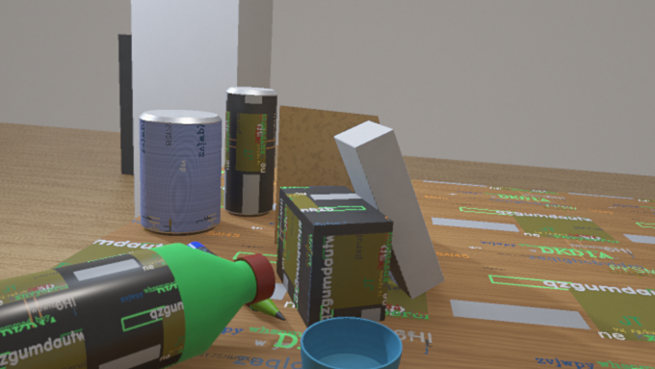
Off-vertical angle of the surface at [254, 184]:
0°
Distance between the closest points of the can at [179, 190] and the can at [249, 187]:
0.018 m
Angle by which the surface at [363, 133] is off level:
25°
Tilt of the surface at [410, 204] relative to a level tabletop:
90°
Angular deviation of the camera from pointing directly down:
77°
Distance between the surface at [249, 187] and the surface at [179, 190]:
0.088 m
